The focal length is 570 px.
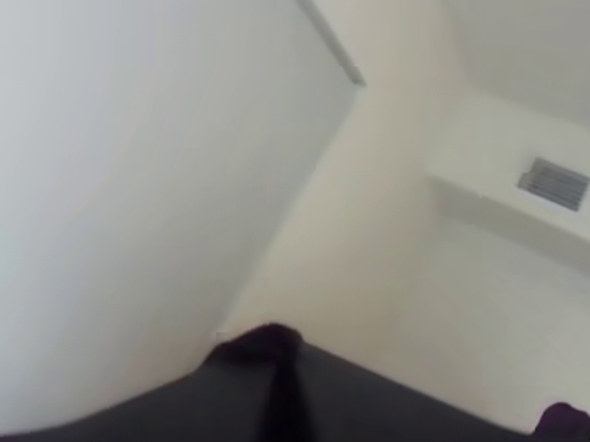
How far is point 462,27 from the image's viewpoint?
1657 mm

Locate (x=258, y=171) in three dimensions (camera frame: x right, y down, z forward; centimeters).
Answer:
(-8.2, -11.1, 129.1)

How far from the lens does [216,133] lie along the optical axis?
1150 millimetres

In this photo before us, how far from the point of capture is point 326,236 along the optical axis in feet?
5.29

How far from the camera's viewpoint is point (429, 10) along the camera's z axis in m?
1.57

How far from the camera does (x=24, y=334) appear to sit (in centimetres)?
96.1

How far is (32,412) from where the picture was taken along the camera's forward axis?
103.8 cm

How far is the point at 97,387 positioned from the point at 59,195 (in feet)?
1.54

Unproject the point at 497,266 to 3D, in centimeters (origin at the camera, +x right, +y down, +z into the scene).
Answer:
(78.2, 17.8, 211.5)

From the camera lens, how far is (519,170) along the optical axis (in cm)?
181.2

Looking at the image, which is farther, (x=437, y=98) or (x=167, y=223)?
(x=437, y=98)

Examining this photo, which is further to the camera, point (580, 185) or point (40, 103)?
point (580, 185)

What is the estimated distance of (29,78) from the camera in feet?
2.61

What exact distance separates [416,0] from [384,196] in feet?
2.00

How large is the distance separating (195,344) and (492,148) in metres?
1.20

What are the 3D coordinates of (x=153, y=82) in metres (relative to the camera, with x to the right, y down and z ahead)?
(-0.251, -0.247, 0.981)

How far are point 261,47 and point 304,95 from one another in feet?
0.65

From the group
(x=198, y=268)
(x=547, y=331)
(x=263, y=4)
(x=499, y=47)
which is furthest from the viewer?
(x=547, y=331)

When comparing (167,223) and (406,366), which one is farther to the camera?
(406,366)

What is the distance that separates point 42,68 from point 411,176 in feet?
4.30

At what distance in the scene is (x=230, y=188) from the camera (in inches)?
48.79

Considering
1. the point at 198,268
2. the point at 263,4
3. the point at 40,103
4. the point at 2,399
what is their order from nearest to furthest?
the point at 40,103 < the point at 2,399 < the point at 263,4 < the point at 198,268

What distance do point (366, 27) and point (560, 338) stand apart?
131.3cm
